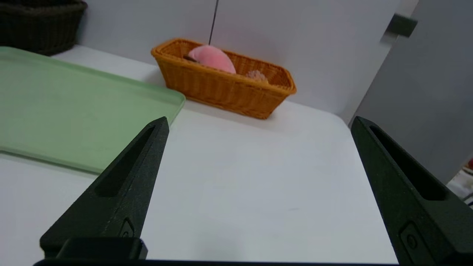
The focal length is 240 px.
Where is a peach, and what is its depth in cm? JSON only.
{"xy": [214, 58], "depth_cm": 48.7}
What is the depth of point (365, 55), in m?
0.604
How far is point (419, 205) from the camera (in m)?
0.070
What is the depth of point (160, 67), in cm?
46.1
